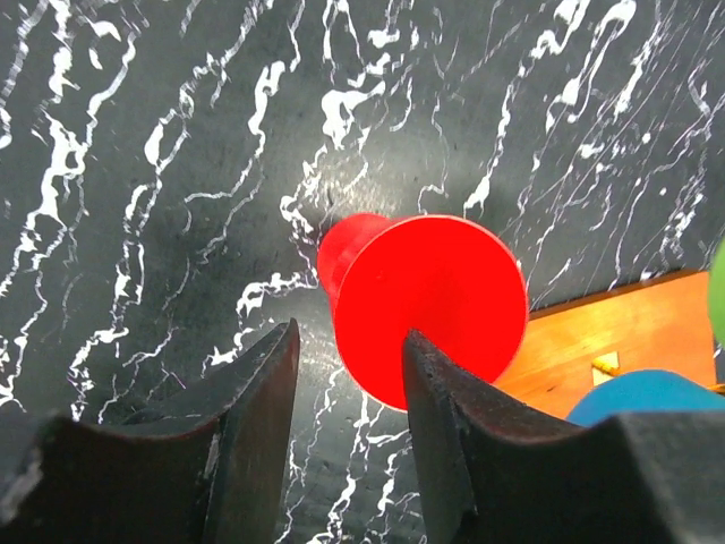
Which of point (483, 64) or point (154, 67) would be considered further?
point (483, 64)

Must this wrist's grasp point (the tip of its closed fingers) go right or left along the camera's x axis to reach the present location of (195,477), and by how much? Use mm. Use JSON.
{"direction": "left", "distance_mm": 18}

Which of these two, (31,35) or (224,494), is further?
(31,35)

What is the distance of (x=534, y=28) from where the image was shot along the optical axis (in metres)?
0.335

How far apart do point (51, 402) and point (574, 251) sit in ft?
1.383

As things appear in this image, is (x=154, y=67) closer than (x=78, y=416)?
Yes

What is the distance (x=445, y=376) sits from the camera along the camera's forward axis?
97 millimetres

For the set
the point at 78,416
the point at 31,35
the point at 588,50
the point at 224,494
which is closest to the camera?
the point at 224,494

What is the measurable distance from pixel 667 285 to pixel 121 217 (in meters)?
0.432

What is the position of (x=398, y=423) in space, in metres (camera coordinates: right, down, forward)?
(0.036, 0.122, 0.365)

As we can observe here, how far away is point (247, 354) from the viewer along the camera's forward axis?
0.113m

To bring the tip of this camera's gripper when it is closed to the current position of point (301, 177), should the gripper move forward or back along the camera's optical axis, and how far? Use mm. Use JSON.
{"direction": "forward", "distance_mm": 173}

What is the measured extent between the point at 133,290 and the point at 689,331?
0.451m

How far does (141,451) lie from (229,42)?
1.040 ft

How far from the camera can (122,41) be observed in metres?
0.289

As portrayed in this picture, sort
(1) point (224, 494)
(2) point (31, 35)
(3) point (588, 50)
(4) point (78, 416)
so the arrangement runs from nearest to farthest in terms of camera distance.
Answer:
(1) point (224, 494) < (2) point (31, 35) < (4) point (78, 416) < (3) point (588, 50)

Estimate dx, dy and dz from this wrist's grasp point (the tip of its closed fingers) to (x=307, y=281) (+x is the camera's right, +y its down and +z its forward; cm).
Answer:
(-3.3, -1.4, 18.5)

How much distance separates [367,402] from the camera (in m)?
0.358

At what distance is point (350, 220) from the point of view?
0.311 meters

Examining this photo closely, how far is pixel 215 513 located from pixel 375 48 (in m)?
0.322

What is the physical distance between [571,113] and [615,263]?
0.432 ft

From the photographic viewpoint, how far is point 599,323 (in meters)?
0.361

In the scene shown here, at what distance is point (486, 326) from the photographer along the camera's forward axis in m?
0.202

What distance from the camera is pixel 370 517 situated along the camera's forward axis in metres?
0.374

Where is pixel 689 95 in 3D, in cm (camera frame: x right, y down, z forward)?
(27.9, -14.9, 36.5)

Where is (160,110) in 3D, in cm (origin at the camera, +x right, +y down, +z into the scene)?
(-13.2, -11.2, 30.0)

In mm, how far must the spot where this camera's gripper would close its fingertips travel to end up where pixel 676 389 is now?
138
